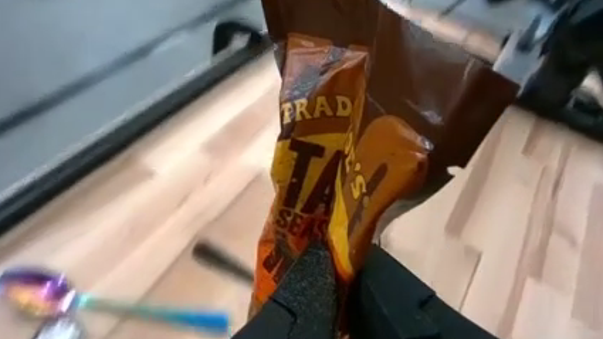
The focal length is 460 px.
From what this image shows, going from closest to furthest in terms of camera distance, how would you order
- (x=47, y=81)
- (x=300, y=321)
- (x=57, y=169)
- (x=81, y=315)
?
(x=300, y=321) < (x=81, y=315) < (x=57, y=169) < (x=47, y=81)

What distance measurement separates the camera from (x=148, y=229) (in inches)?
16.19

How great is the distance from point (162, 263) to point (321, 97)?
1.054 ft

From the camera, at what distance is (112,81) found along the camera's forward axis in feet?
6.387

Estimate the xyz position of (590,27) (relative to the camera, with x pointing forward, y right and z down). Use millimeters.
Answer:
(180, 112, -55)

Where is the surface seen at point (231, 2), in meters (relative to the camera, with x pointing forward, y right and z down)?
(2.601, -0.396, -0.947)

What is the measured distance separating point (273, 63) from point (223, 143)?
17.9 cm

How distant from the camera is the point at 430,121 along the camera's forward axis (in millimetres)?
90

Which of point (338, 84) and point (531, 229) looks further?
point (531, 229)

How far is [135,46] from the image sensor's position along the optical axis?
215.6cm

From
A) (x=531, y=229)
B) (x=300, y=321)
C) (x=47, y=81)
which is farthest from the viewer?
(x=47, y=81)

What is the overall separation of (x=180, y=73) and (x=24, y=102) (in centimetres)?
63.9

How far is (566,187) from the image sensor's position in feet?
1.761

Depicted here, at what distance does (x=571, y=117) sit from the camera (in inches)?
24.26

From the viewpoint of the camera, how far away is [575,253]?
46.6 cm

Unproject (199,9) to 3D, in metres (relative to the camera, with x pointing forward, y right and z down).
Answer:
(2.497, -0.558, -0.872)

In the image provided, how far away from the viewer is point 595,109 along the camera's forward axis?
627 millimetres

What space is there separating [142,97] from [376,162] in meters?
1.945

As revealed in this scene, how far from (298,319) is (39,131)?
189.2 cm

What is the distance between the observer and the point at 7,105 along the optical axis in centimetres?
174.7

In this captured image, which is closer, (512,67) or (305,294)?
(305,294)

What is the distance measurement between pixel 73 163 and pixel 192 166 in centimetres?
11.4

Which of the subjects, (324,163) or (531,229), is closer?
(324,163)
